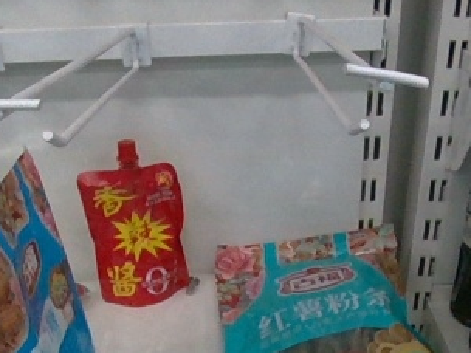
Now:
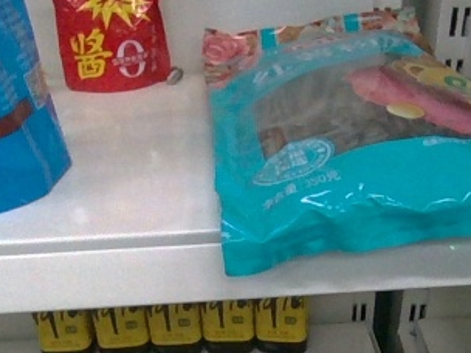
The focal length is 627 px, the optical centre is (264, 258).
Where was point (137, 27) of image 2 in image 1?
[162, 257]
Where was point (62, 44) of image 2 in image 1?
[100, 271]
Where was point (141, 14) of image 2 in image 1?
[165, 246]
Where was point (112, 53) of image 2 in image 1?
[141, 278]
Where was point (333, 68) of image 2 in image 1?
[322, 337]
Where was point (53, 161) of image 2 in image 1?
out of view
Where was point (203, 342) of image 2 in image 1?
out of view
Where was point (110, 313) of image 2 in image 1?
out of view
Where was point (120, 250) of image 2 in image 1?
out of view
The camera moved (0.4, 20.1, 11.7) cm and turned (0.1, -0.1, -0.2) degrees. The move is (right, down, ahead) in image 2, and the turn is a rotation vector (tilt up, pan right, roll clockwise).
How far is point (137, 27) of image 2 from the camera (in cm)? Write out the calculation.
In image 1: (162, 257)
Lens distortion: small
With the camera's turn undone = (162, 257) rotated by (-0.1, 0.1, 0.2) degrees = (163, 258)
Shift in y = 258 - 27 = 231 px
Pixels from centre = 258 - 258 = 0 px
Depth = (focal length · move down - pixels from centre · move ahead) / shift = (627 · 20.1 - 0 · 11.7) / 231 = (12602.7 - 0) / 231 = 12602.7 / 231 = 54.6 cm
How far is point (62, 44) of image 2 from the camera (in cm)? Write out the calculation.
In image 1: (100, 271)
Lens distortion: small
With the camera's turn undone = (100, 271) rotated by (-0.1, 0.1, 0.2) degrees = (101, 272)
Shift in y = 272 - 44 = 228 px
Pixels from centre = 272 - 258 = 14 px
Depth = (focal length · move down - pixels from centre · move ahead) / shift = (627 · 20.1 - 14 · 11.7) / 228 = (12602.7 - 163.8) / 228 = 12438.9 / 228 = 54.6 cm
